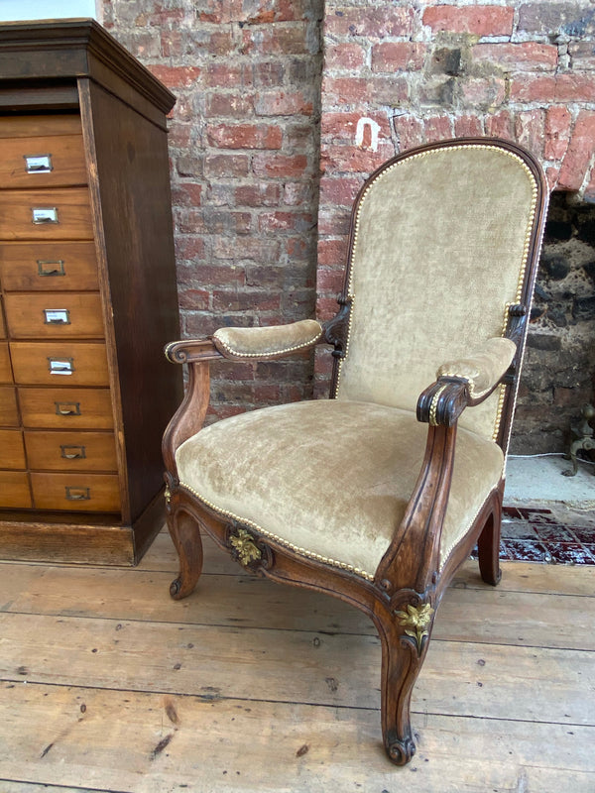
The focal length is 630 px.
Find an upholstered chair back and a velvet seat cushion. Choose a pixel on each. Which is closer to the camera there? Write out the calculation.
Upholstered chair back: pixel (434, 270), depth ≈ 150.3 cm
Velvet seat cushion: pixel (330, 477), depth ≈ 115.2 cm
Depths: 115.2 < 150.3
Answer: velvet seat cushion
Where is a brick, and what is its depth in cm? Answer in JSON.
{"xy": [371, 21], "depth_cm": 166.2}
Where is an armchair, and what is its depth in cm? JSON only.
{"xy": [381, 416], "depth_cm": 140.1}
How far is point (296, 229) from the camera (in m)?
1.996
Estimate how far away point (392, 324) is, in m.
1.568
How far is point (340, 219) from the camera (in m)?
1.824
